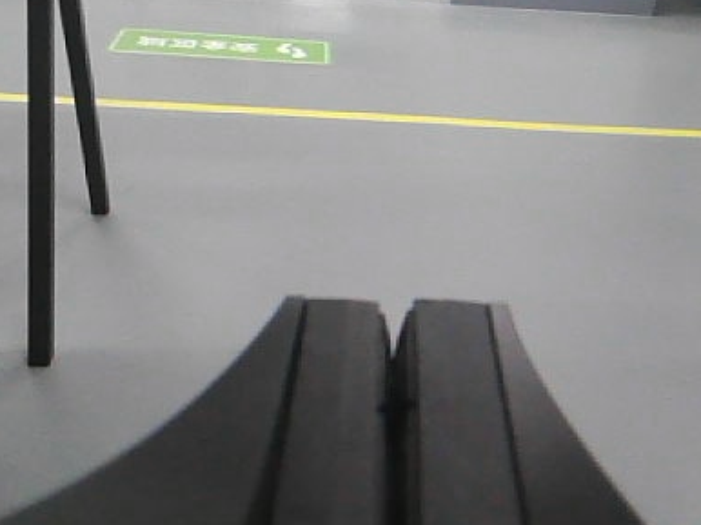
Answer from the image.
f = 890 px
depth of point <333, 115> roughly 2.69 meters
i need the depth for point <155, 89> roughly 2.78 meters
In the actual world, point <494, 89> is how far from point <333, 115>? roughly 0.64 meters
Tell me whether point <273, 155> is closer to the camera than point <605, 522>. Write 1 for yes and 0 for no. 0
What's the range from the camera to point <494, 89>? roughly 2.99 meters
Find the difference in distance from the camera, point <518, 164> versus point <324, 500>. roughly 2.37 meters
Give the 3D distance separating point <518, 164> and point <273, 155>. roughly 0.68 meters
